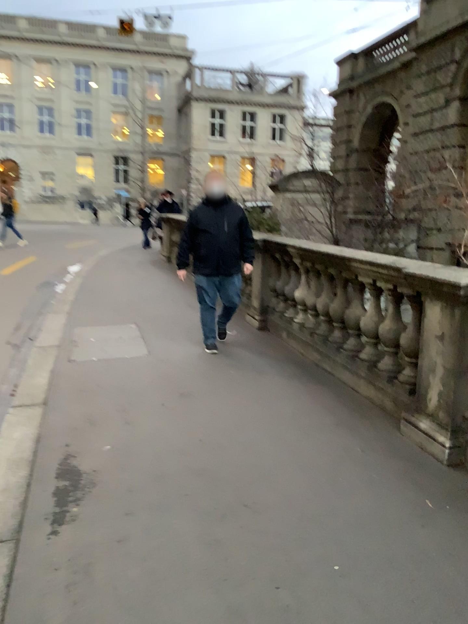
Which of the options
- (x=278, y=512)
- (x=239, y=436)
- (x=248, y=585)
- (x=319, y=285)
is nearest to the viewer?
(x=248, y=585)

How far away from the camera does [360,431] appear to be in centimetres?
330

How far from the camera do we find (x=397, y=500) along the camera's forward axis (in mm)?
2543

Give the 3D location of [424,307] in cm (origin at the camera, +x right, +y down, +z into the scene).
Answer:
(114, 1, 309)

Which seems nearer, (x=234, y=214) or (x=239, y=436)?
(x=239, y=436)

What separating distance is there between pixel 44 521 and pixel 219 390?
1.82 metres

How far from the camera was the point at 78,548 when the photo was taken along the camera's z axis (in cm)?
220

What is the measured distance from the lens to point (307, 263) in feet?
16.1

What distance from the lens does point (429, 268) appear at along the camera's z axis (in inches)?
117

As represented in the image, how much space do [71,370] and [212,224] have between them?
6.02ft

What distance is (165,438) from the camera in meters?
3.18

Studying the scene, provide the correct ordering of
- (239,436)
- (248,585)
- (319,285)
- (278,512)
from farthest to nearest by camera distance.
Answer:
(319,285), (239,436), (278,512), (248,585)

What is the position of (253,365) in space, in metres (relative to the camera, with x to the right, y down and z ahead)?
(0.18, 0.55, 4.65)

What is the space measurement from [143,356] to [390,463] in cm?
266

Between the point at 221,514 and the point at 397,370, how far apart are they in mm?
1773

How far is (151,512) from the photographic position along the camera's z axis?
2447 millimetres

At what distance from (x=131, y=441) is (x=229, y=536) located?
108cm

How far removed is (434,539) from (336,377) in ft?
6.77

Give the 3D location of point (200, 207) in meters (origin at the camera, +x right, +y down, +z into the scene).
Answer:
(-0.31, -0.93, 4.88)

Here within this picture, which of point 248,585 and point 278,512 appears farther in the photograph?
point 278,512

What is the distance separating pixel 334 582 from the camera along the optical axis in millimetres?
2006

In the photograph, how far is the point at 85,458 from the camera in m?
2.94

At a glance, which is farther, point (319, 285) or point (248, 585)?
point (319, 285)
